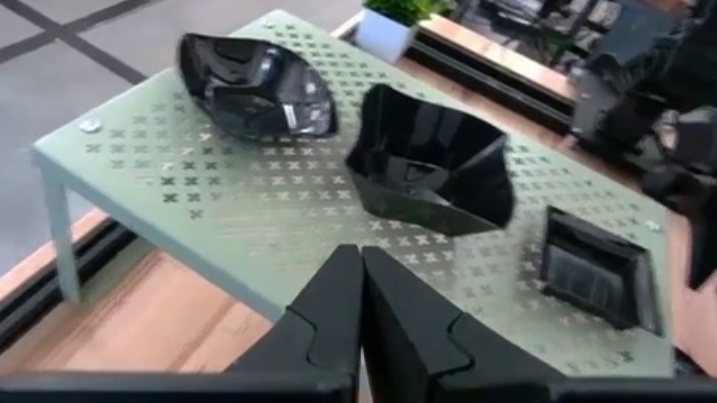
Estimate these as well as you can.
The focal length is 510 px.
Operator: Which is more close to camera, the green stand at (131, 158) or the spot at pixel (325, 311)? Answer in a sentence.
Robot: The spot at pixel (325, 311) is nearer the lens.
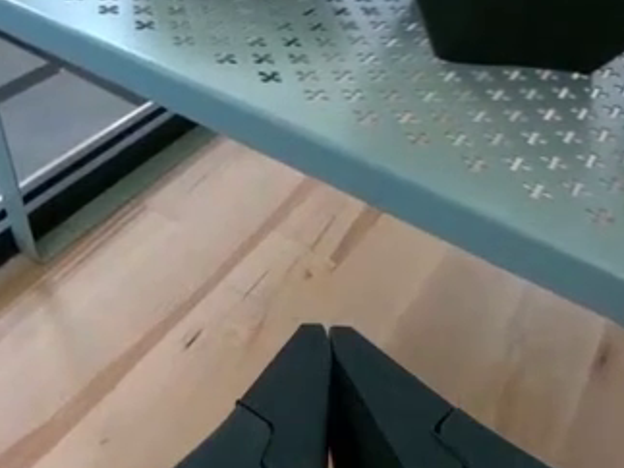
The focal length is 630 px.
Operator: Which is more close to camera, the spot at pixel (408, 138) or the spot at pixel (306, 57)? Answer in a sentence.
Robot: The spot at pixel (408, 138) is nearer the lens.
